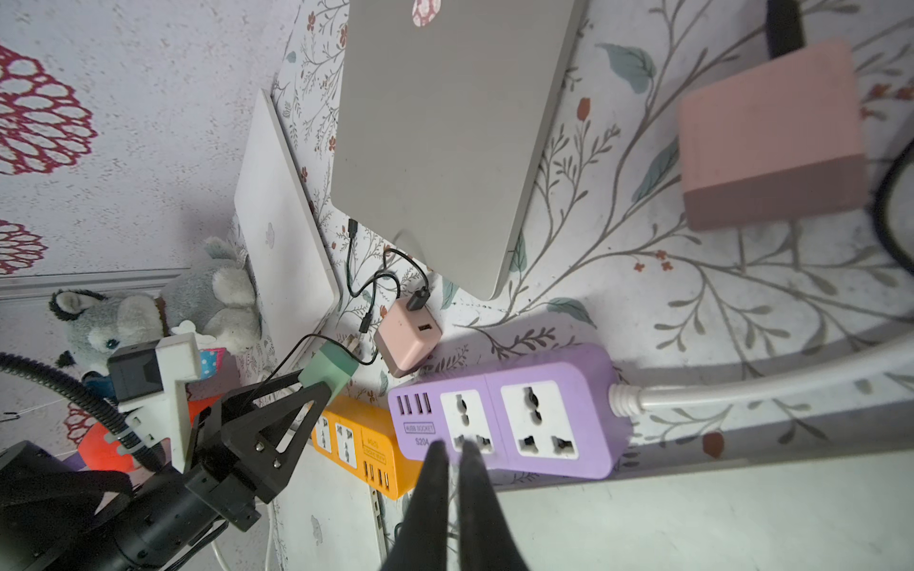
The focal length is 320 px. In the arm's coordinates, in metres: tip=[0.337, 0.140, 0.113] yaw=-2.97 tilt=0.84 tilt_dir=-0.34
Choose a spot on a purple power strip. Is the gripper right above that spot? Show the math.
Purple power strip: at (543, 367)
Spot straight below the gripper: (565, 388)
Offset right in the picture ≈ -0.011 m
Offset up in the picture ≈ 0.007 m
Picture right, in the arm's axes = (cos(yaw), sin(yaw)) = (cos(-2.97), sin(-2.97)) = (-0.985, -0.171)
Picture up, in the arm's axes = (-sin(yaw), cos(yaw)) = (0.171, -0.985)
Move = offset right · picture right + offset up · picture up = -0.011 · (-0.985, -0.171) + 0.007 · (0.171, -0.985) = (0.012, -0.005) m
New position = tip + move = (0.337, 0.140) + (0.012, -0.005) = (0.349, 0.135) m
Length of the move = √(0.012² + (-0.005)²) = 0.013 m
Lined up (within 0.02 m)? 0.013 < 0.02, so yes
